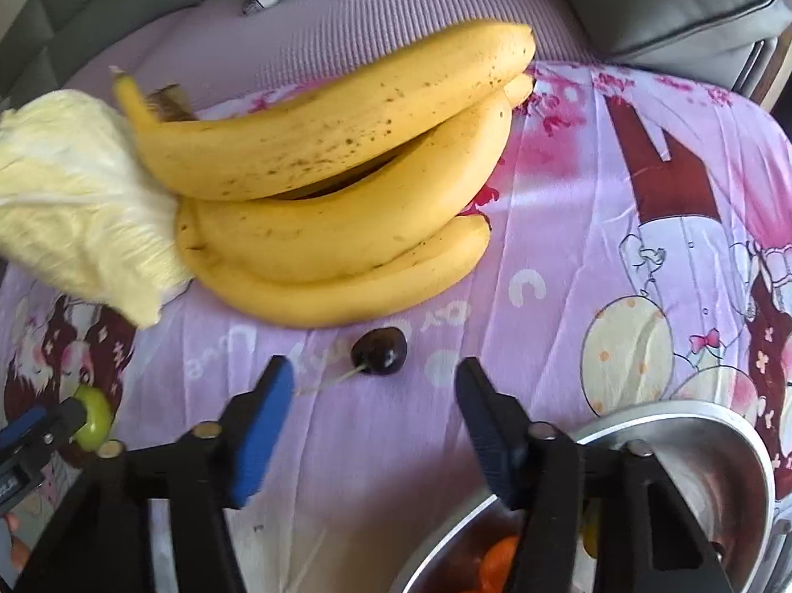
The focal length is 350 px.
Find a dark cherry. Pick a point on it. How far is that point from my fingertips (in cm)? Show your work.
Where the fingertips would meet: pixel (373, 366), depth ≈ 12.9 cm
Dark cherry: pixel (379, 350), depth ≈ 15.6 cm
Forward = object depth − fingertip depth = 15.6 − 12.9 = 2.7 cm
Right of the fingertips ≈ 0.3 cm
Down from the fingertips ≈ 0.0 cm
Distance = √(forward² + right² + down²) = √(2.7² + 0.3² + 0.0²) = 2.7 cm
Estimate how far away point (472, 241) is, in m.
0.171
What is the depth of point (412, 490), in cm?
14.3
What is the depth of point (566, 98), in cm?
20.7
